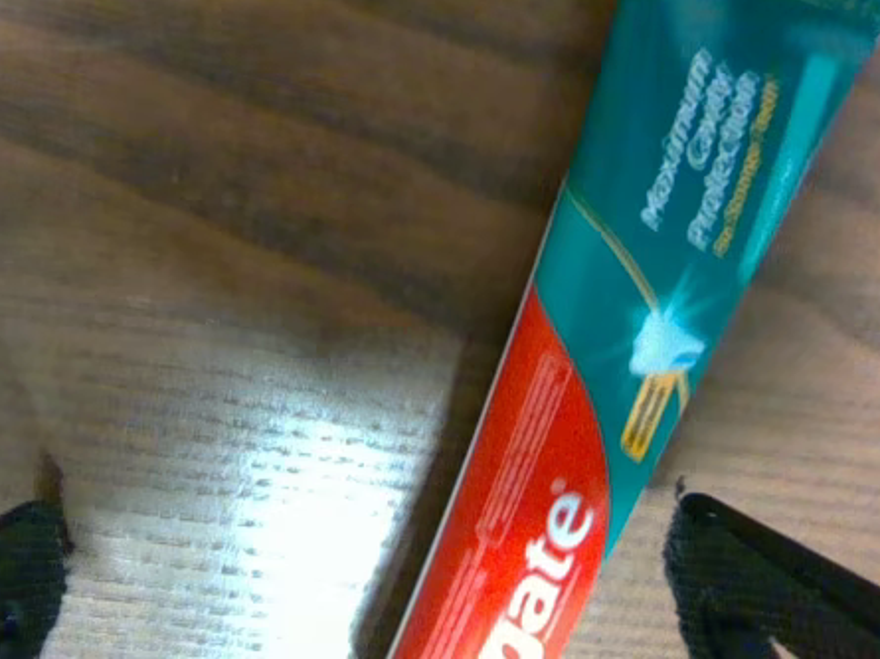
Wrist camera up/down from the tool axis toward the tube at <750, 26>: Up
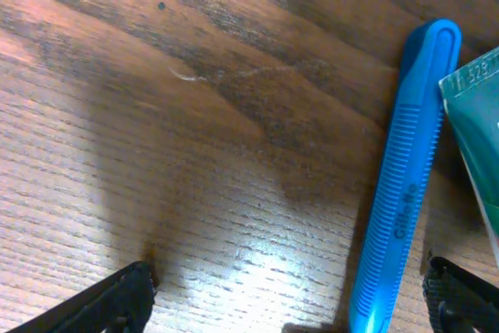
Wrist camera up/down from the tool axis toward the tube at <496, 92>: Up
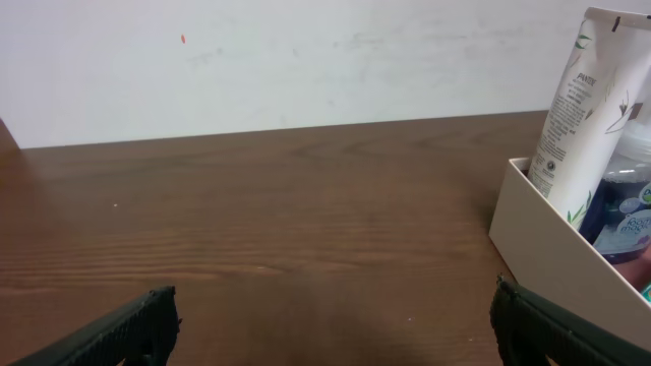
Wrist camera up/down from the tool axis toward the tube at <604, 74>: Up
